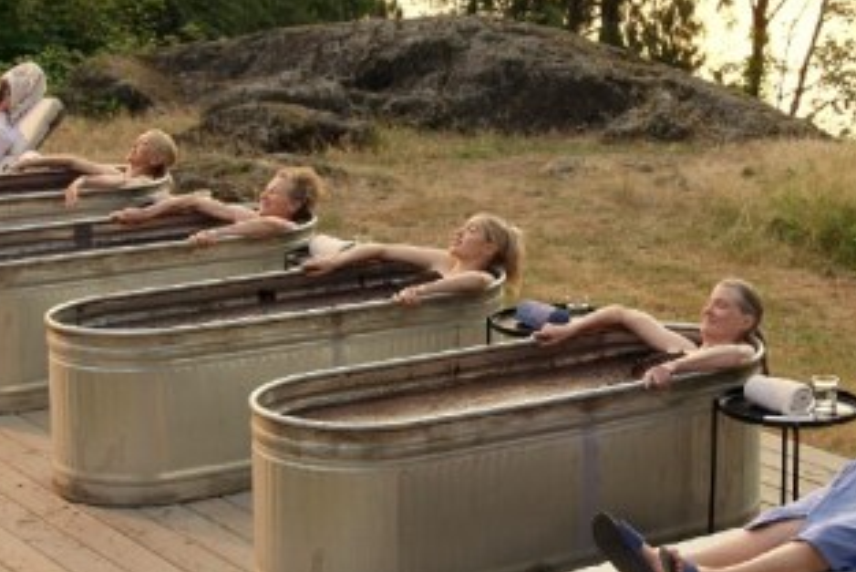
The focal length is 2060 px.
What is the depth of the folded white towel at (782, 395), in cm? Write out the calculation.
Edge pixels: (741, 388), (813, 402)
Real span ≈ 24.1 cm
Span in pixels = √((813 − 741)² + (402 − 388)²) = 73 px
Depth = focal length × real span / span in pixels = 2060 × 24.1 / 73 = 680.1 cm
